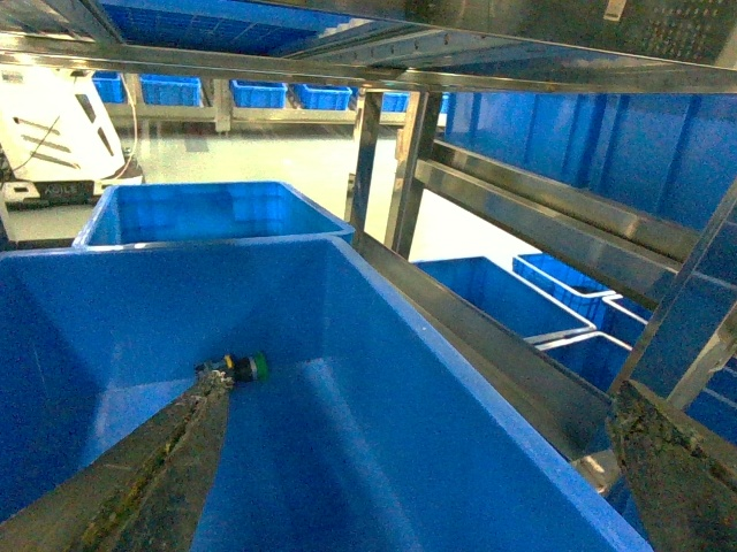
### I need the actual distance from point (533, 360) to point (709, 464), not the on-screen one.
~54.2 cm

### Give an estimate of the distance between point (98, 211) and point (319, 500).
~50.5 cm

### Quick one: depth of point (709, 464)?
~7.3 cm

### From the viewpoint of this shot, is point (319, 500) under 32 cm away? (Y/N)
N

